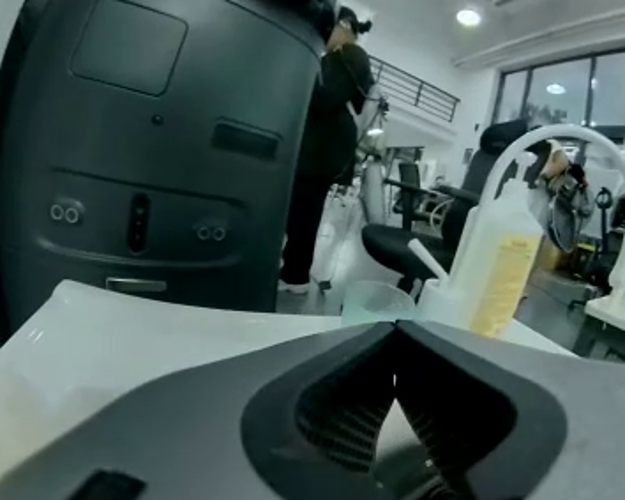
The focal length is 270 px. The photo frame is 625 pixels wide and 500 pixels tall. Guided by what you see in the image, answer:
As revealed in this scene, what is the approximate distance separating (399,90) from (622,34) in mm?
4717

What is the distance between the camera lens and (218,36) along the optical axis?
344 mm

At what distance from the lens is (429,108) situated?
17.315 feet

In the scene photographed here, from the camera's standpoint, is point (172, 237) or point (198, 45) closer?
point (198, 45)

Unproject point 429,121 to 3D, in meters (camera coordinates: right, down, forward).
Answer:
(2.689, -3.039, 5.370)

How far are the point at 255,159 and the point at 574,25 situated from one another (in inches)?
231.82

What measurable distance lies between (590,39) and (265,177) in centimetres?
586.5

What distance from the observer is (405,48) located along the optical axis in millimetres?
4655

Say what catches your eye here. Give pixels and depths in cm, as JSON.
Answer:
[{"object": "large black machine", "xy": [168, 119], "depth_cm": 37.1}]

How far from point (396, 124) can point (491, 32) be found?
3.142 metres

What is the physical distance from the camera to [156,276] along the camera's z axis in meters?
0.451

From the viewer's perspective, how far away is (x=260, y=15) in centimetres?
35.1

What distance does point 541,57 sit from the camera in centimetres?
304.4

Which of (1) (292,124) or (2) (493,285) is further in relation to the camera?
(1) (292,124)

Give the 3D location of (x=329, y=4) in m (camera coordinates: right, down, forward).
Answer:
(0.000, -0.423, 0.351)

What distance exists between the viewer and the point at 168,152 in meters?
0.391

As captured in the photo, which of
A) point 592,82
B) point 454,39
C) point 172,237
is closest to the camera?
point 172,237

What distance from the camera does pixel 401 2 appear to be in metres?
3.872
